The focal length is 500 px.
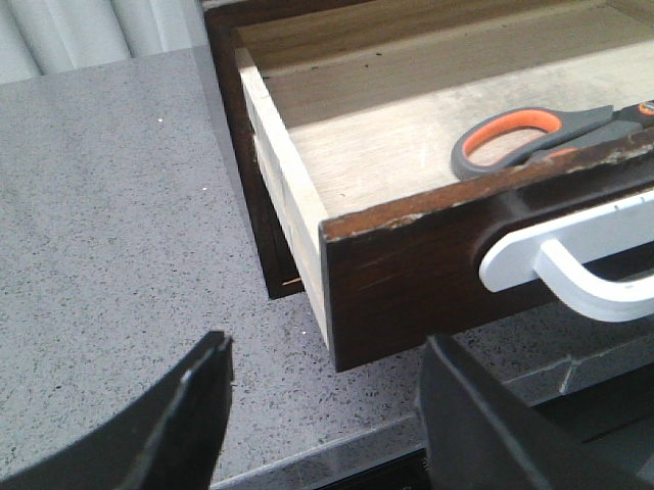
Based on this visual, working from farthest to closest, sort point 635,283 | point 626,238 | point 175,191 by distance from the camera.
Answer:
point 175,191 > point 626,238 > point 635,283

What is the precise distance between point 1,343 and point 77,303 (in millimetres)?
54

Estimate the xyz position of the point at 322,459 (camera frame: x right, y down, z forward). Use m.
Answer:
(-0.003, 0.138, 0.297)

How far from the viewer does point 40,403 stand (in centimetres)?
32.5

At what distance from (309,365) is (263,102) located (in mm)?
177

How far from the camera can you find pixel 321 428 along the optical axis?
29.9 centimetres

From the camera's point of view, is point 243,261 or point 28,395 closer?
point 28,395

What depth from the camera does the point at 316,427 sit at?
300mm

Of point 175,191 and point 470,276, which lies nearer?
point 470,276

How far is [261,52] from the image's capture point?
1.105 ft

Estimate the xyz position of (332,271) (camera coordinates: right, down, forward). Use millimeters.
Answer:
(2, 15, 159)

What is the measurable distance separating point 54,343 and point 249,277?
14.3 cm

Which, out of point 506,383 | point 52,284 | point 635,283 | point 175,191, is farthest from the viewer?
point 175,191

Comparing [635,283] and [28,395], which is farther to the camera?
[28,395]

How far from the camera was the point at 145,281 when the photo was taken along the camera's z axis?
0.398 metres

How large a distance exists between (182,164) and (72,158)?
125 mm

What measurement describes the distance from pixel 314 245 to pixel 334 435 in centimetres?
17.1

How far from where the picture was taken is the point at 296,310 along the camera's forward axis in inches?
14.35

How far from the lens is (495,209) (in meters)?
0.162

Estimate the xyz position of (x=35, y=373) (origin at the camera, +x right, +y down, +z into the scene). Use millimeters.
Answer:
(-197, 100, 343)

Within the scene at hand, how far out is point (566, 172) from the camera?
0.529 ft

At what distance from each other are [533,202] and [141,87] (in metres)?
0.598

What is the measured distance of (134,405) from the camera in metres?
0.079
